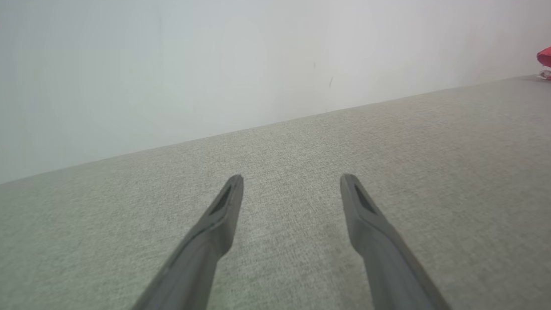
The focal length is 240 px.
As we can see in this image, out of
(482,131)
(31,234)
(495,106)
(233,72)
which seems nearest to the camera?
(31,234)

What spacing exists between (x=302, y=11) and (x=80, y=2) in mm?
331

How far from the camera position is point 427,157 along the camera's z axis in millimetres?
181

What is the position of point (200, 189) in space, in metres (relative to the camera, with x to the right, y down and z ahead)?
(-0.054, 0.025, 0.179)

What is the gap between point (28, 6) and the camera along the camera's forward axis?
1.105 ft

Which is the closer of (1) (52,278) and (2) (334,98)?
(1) (52,278)

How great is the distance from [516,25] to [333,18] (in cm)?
50.0

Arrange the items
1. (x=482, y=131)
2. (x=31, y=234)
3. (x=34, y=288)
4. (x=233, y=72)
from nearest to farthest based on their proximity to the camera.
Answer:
(x=34, y=288)
(x=31, y=234)
(x=482, y=131)
(x=233, y=72)

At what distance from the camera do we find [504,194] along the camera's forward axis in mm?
136

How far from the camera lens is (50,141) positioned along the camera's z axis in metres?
0.40

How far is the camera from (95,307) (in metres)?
0.10

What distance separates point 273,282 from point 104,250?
0.10 metres

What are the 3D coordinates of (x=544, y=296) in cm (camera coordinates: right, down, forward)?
(11.1, 5.8, 8.3)

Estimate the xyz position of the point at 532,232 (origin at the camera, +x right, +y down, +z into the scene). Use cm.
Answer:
(13.3, 3.9, 11.0)

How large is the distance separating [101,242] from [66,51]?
1.197ft

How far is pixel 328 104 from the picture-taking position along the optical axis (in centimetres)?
51.6

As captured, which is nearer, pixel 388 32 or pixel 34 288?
pixel 34 288

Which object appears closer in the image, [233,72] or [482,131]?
[482,131]

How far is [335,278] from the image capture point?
104 mm

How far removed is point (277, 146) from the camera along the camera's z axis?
0.23 m

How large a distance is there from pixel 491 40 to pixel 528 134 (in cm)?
52.8

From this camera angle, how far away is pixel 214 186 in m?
0.18
